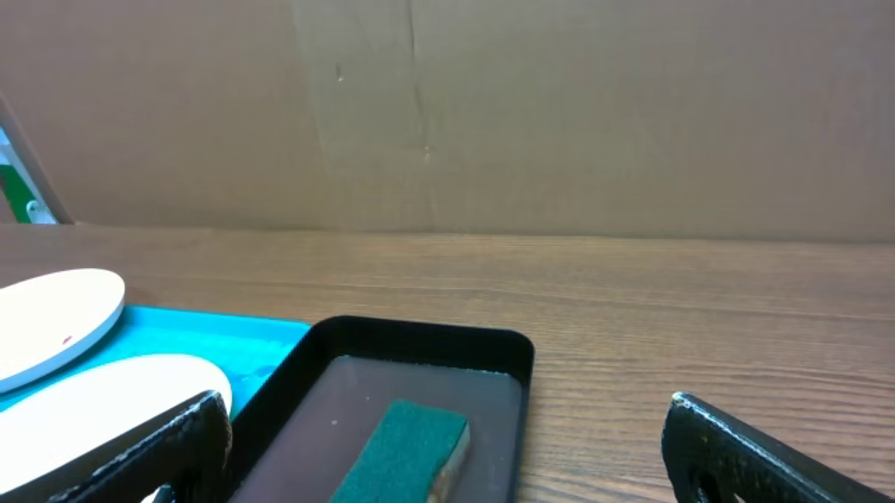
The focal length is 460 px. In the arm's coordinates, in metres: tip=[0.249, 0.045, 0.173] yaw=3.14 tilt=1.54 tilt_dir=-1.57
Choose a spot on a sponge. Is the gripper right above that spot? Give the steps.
Sponge: pixel (406, 468)
Where the gripper would land: below the picture
Offset right in the picture ~ -0.033 m
Offset up in the picture ~ 0.112 m
Picture right, in the arm's axes = (cos(yaw), sin(yaw)) = (cos(3.14), sin(3.14)) = (-1.000, 0.002)
Picture up, in the arm's axes = (-sin(yaw), cos(yaw)) = (-0.002, -1.000)
Move = offset right * picture right + offset up * picture up = -0.033 * (-1.000, 0.002) + 0.112 * (-0.002, -1.000) = (0.033, -0.112) m
New position = tip + move = (0.249, 0.045) + (0.033, -0.112) = (0.282, -0.067) m
Length of the move = sqrt(0.033**2 + (-0.112)**2) = 0.117 m
Lined up (within 0.02 m)? 0.117 >= 0.02, so no
